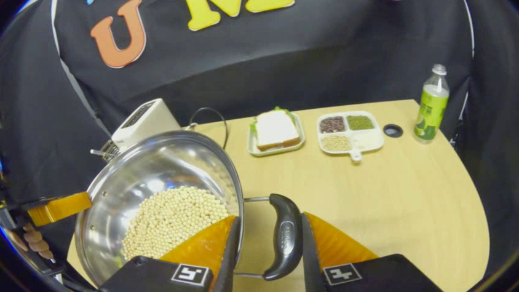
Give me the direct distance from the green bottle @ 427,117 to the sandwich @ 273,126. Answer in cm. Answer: 39 cm
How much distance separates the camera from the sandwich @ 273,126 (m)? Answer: 0.53 m
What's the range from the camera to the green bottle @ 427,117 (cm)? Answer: 33 cm
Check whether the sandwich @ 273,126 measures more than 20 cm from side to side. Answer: No
